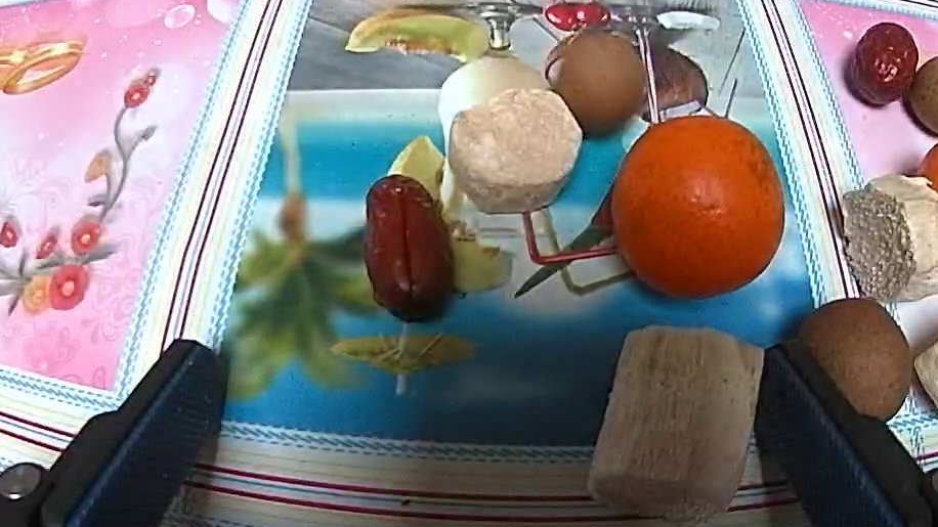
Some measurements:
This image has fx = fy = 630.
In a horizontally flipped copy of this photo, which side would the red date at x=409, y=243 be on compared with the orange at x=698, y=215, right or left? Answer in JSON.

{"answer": "right"}

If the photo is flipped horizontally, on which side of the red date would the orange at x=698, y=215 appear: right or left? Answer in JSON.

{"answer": "left"}

